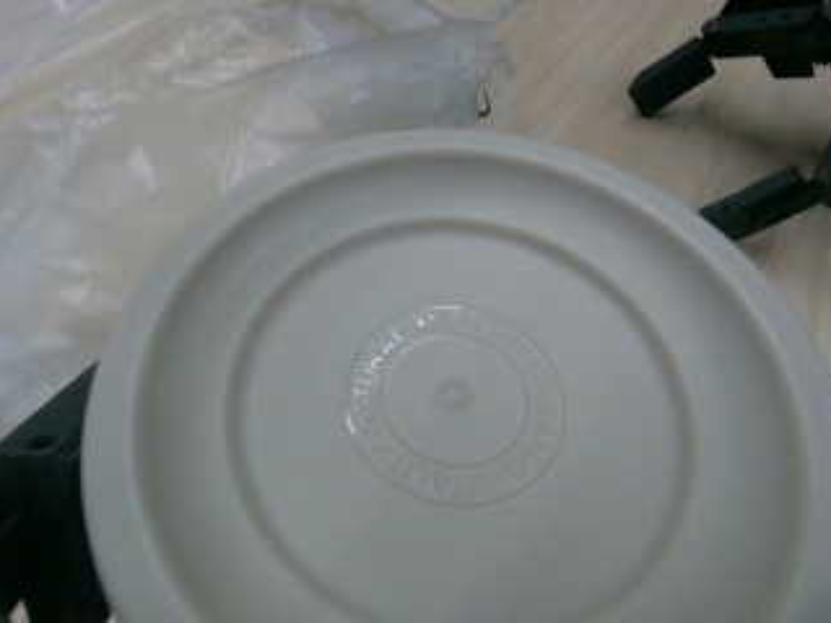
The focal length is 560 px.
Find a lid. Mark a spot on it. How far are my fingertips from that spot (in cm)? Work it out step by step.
Where the fingertips would meet: pixel (432, 344), depth: about 11.2 cm
Lid: pixel (468, 408), depth: about 7.8 cm
Ahead = object depth - fingertip depth = 7.8 - 11.2 = -3.4 cm
Right of the fingertips: about 0.2 cm
Down from the fingertips: about 0.7 cm
Distance = sqrt(ahead^2 + right^2 + down^2) = sqrt((-3.4)^2 + 0.2^2 + 0.7^2) = 3.5 cm
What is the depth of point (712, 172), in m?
0.29
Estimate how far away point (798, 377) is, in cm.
7.0
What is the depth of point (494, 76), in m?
0.25
